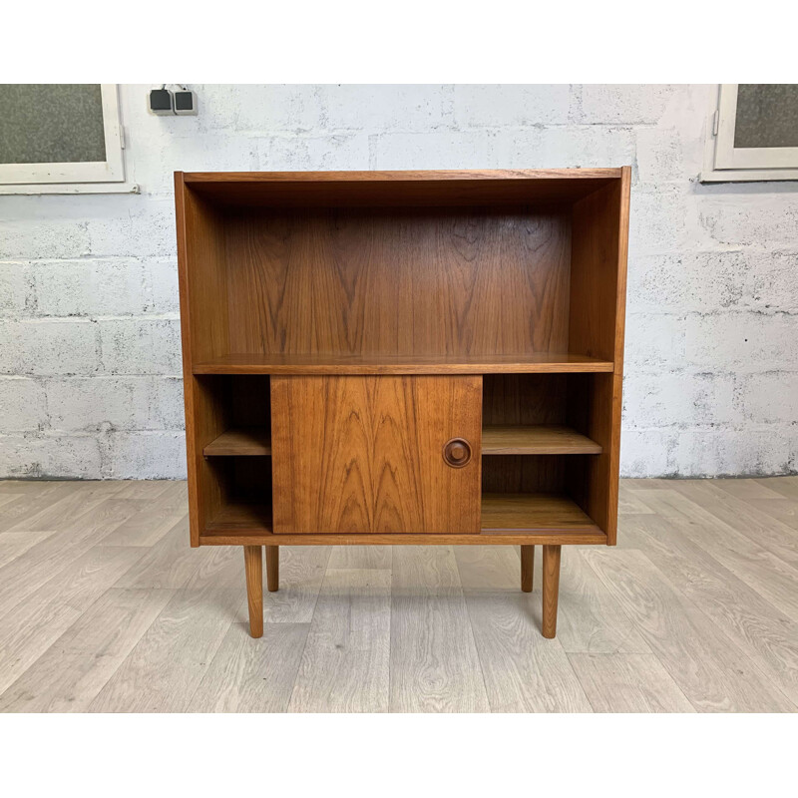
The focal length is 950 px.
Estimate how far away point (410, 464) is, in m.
1.96
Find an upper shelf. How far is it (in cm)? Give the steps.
Position in the image: (399, 364)
Edges: (196, 364), (611, 364)
Apparent size = 611 - 196 = 415 px
Actual size ≈ 85.0 cm
Distance from the camera = focal length · actual size / apparent size = 950 · 85.0 / 415 = 194.6 cm
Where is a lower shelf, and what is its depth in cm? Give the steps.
Position in the image: (496, 527)
Edges: (199, 536), (595, 524)
Apparent size = √((595 - 199)² + (536 - 524)²) = 396 px
Actual size ≈ 85.0 cm
Distance from the camera = focal length · actual size / apparent size = 950 · 85.0 / 396 = 203.9 cm
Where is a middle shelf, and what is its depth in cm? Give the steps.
Position in the image: (490, 442)
Edges: (202, 451), (595, 442)
Apparent size = √((595 - 202)² + (451 - 442)²) = 393 px
Actual size ≈ 85.0 cm
Distance from the camera = focal length · actual size / apparent size = 950 · 85.0 / 393 = 205.5 cm
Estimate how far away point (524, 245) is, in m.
2.19
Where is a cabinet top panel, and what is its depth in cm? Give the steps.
Position in the image: (396, 186)
Edges: (178, 186), (620, 177)
Apparent size = √((620 - 178)² + (186 - 177)²) = 442 px
Actual size ≈ 91.2 cm
Distance from the camera = focal length · actual size / apparent size = 950 · 91.2 / 442 = 196.0 cm
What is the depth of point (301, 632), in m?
2.15
